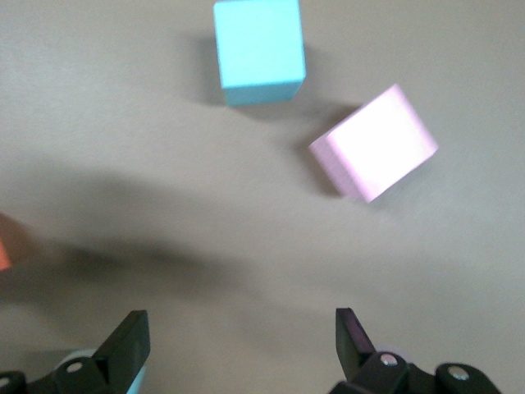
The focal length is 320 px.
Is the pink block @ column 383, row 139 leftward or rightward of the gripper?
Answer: right
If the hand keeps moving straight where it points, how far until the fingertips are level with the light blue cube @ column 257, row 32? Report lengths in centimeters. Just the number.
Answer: 7.8
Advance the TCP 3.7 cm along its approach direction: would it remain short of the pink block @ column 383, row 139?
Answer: yep
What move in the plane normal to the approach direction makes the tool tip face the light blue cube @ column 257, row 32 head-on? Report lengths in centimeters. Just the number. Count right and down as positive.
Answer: (0.7, -16.8)
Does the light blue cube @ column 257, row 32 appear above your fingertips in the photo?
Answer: yep
